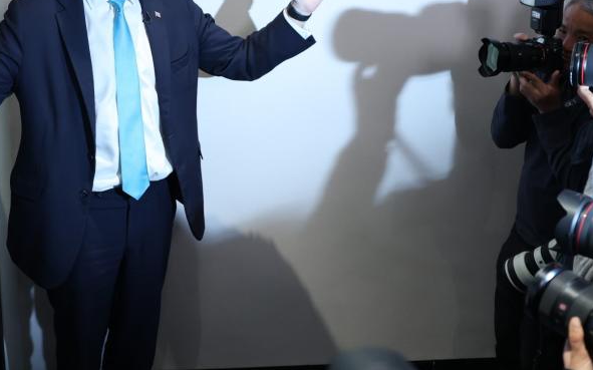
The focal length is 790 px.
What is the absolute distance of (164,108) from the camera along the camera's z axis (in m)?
2.00

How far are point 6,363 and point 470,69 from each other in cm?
167

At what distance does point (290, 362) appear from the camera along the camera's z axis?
110 inches

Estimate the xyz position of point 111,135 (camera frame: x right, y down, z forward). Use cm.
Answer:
(-46, -12, 196)

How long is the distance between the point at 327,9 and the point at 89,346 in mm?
1157

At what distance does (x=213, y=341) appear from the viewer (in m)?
2.71

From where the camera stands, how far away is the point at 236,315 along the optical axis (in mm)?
2692

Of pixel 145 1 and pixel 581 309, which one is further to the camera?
pixel 145 1

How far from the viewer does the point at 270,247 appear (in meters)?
2.61

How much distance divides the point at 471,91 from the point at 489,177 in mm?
312

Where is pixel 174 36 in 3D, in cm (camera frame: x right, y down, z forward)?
(-32, -39, 202)

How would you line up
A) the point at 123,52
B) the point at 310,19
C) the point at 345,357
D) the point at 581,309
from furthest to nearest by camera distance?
the point at 310,19, the point at 123,52, the point at 581,309, the point at 345,357

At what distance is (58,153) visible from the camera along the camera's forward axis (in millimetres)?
1935

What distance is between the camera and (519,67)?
79.7 inches

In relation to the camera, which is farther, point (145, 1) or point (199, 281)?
point (199, 281)

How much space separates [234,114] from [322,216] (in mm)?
460

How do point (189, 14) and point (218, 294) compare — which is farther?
point (218, 294)

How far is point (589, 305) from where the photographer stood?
122 cm

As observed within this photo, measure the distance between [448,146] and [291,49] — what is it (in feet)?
2.40

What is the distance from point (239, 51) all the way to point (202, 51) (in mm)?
102

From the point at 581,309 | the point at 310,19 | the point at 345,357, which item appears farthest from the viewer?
the point at 310,19

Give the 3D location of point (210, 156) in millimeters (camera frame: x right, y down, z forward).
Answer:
(-267, -89, 2446)

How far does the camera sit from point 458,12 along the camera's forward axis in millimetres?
2384
